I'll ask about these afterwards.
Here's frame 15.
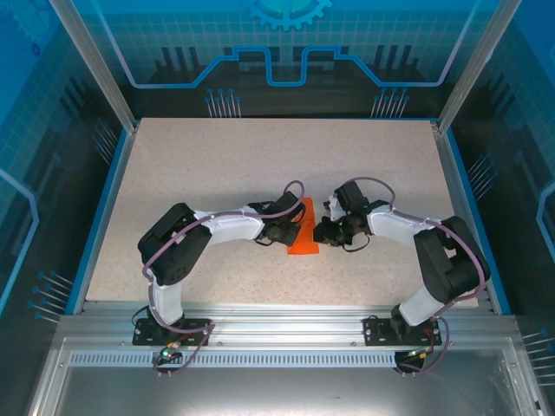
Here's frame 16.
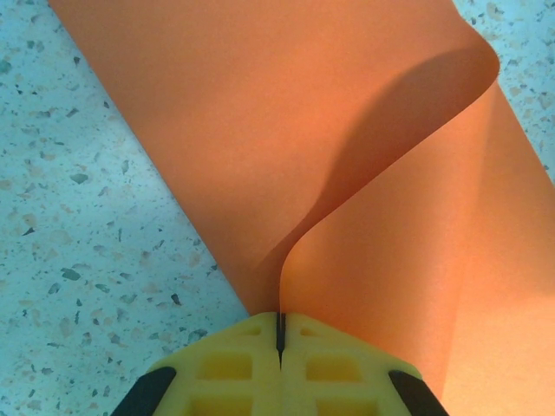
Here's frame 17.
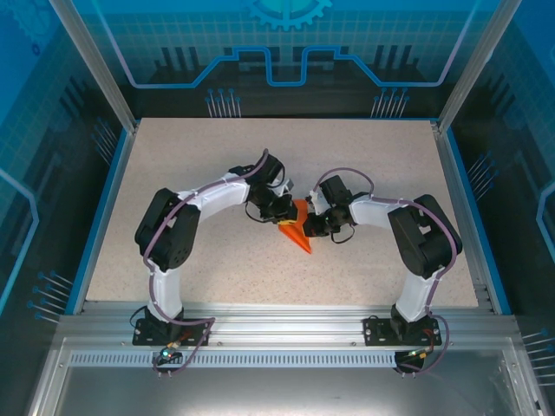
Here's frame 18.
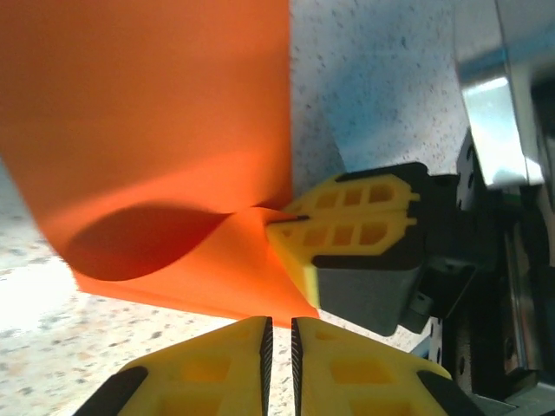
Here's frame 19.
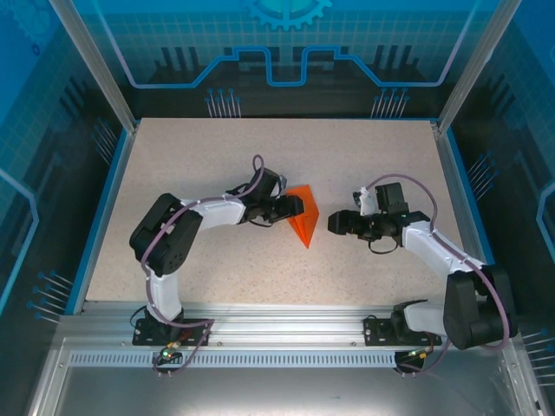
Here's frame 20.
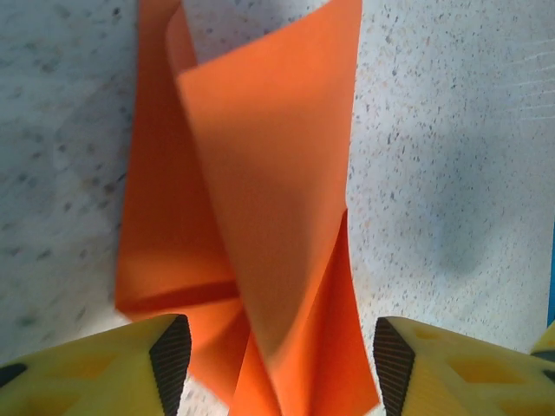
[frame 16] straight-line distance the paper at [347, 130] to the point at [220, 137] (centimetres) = 3
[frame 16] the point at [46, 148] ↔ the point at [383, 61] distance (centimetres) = 9
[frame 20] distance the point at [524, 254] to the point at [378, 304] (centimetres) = 29
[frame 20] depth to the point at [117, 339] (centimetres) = 7
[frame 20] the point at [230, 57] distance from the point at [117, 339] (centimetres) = 9
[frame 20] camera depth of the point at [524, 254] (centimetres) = 38
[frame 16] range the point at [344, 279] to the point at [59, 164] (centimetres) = 8
